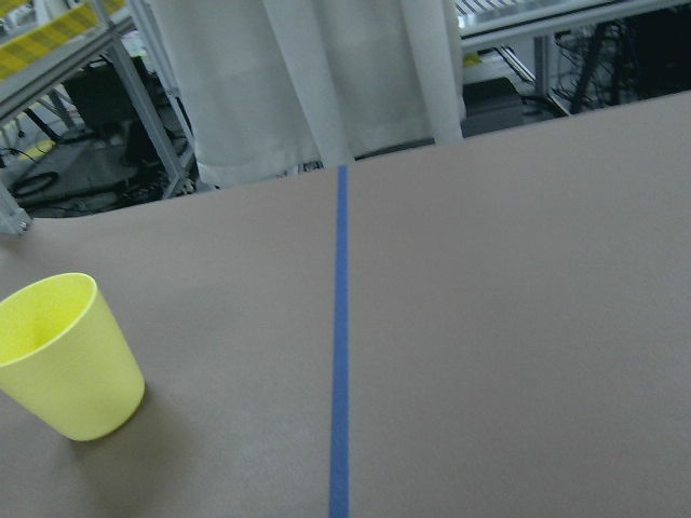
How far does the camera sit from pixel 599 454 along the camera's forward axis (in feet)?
0.818

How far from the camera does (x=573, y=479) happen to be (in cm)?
24.2

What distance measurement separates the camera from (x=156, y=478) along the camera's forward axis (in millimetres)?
292

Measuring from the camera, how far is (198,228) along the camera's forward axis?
1.804ft

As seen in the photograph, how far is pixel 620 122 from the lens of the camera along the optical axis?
0.530 meters

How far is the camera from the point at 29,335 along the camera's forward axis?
12.60 inches

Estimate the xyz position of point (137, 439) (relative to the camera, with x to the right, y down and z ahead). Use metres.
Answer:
(-0.133, 0.114, 0.319)

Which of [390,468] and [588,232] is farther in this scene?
[588,232]

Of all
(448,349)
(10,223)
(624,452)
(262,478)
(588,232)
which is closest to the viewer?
(624,452)

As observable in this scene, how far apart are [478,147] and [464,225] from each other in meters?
0.158

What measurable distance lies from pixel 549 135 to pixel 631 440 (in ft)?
1.236

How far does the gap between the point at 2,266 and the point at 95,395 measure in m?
0.348

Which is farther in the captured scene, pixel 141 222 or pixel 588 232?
pixel 141 222

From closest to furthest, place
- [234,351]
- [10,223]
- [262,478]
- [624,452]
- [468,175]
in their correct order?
[624,452] → [262,478] → [234,351] → [468,175] → [10,223]

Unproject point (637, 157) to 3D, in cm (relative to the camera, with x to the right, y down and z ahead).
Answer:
(27.6, -9.8, 47.2)

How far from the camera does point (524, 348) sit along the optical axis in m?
0.316

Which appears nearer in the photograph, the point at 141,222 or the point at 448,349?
the point at 448,349

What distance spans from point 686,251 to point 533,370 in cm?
15.9

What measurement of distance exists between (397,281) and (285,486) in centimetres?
18.0

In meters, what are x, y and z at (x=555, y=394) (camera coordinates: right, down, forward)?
(0.119, 0.076, 0.283)

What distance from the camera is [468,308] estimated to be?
355mm

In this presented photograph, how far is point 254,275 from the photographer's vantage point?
45.2 centimetres

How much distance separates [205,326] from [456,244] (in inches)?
8.57
